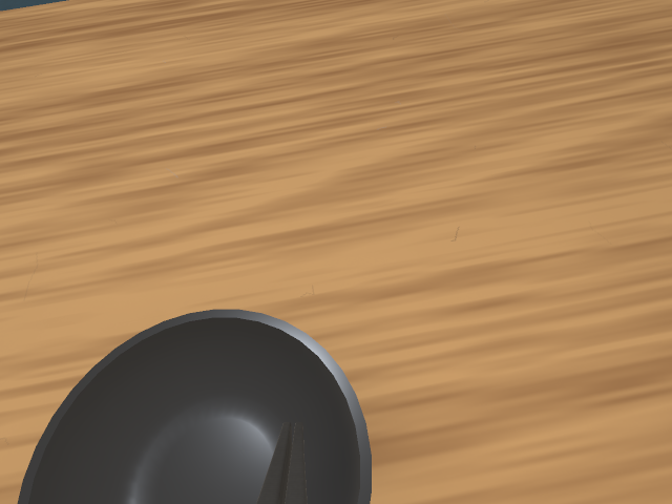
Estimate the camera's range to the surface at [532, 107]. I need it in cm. The depth is 22.2 cm.
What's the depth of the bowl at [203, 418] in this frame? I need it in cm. Approximately 14.3 cm.
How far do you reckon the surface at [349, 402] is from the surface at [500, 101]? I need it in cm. About 17.6 cm, straight-line.
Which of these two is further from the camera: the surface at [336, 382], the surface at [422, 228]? The surface at [422, 228], it's more distant.
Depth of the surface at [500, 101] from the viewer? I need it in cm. It's 22.6 cm away.
